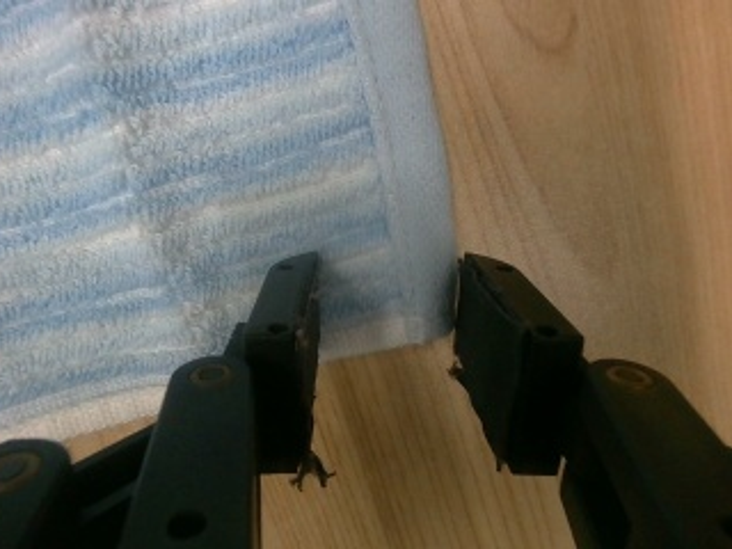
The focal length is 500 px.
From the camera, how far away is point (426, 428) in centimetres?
12.4

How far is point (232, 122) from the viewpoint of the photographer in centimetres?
10.1

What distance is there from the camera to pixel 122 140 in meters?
0.098

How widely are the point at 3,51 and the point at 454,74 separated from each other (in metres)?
0.089

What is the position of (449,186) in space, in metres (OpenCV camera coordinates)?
(0.018, -0.019, 0.109)

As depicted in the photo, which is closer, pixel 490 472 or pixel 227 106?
pixel 227 106

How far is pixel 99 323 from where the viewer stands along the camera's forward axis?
0.347ft

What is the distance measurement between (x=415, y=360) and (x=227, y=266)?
0.159ft

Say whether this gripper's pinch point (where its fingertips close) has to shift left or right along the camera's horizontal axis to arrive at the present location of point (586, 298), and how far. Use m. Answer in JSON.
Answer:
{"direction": "right", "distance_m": 0.049}

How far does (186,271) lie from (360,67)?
56mm

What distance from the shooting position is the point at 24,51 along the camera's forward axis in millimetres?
92

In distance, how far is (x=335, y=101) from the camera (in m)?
0.102

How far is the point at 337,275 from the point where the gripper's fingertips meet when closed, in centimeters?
1.1

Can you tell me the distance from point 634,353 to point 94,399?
0.129 m

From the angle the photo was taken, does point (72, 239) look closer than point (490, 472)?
Yes

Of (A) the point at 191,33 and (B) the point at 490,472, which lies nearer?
(A) the point at 191,33

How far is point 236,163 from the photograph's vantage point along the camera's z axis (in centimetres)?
10.3

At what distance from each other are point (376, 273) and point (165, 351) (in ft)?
0.165

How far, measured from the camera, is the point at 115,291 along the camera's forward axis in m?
0.105

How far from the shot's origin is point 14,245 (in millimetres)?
101

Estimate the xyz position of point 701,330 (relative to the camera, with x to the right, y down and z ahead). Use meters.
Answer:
(0.083, 0.014, 0.127)

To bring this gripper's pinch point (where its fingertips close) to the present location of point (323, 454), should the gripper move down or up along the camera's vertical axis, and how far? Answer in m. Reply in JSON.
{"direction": "down", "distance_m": 0.038}

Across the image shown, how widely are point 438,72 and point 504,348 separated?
59 millimetres

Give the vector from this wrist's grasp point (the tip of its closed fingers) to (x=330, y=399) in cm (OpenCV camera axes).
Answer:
(-1.1, 2.3, 0.5)

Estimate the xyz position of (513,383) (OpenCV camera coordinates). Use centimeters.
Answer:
(2.2, 1.6, 7.5)
